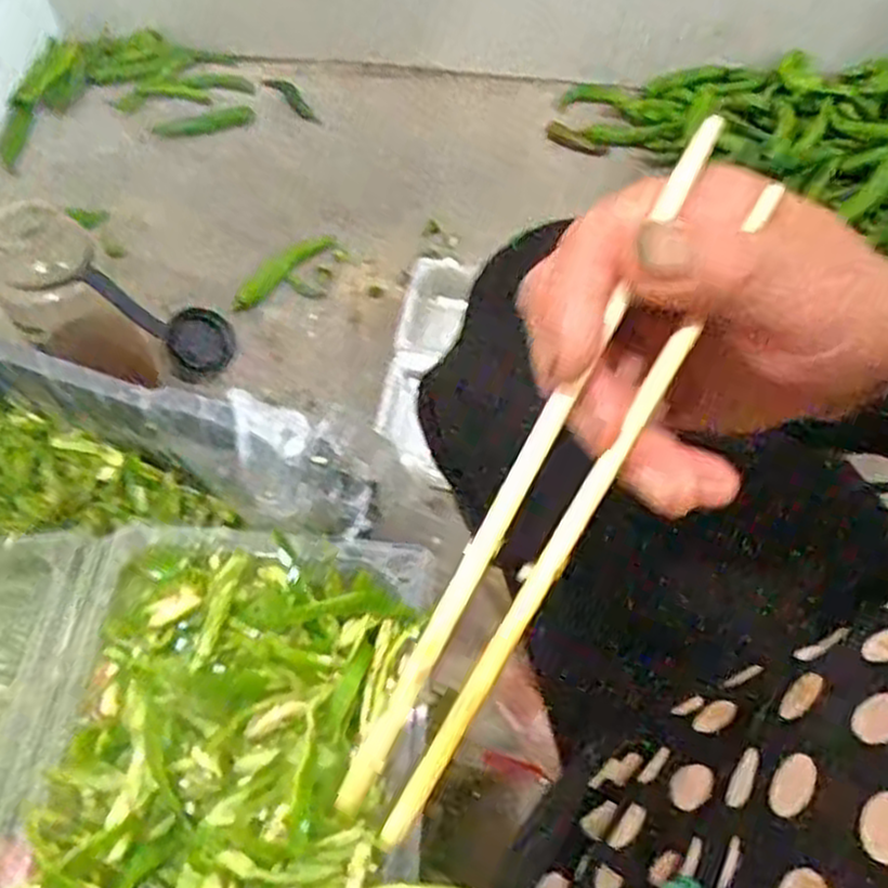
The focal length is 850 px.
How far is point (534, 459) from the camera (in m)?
0.210
